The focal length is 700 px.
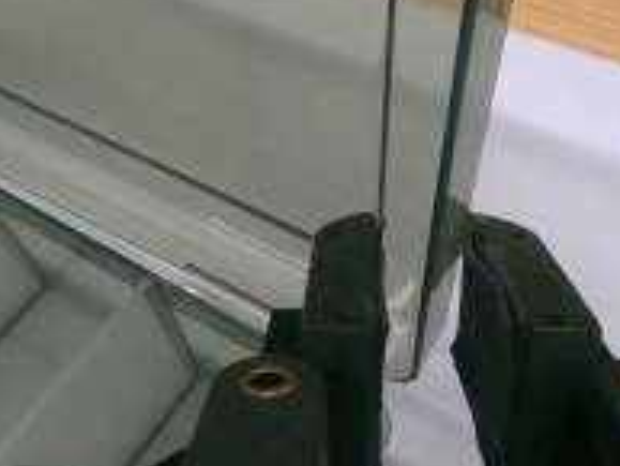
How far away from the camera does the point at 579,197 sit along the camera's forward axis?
7.29 inches

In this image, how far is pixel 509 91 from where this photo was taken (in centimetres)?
21.0

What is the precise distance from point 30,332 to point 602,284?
0.464 feet

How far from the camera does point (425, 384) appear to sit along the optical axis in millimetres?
159

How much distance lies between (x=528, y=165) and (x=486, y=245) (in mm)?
109

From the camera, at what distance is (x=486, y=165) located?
0.637ft

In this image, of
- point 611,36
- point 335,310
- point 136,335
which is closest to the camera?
point 335,310

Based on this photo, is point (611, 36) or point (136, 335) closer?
point (136, 335)

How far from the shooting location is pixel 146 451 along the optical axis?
0.499ft

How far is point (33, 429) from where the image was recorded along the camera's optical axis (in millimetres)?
106

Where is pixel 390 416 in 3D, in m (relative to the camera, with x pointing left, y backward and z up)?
(-0.018, -0.155, -0.041)

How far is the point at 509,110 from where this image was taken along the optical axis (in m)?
0.206

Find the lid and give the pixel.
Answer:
(171, 53)

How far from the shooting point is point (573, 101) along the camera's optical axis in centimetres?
20.6

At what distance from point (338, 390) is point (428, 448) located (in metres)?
0.082

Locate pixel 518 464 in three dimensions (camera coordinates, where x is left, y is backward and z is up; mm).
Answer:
(-24, -79, -27)

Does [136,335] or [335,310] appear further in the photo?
[136,335]
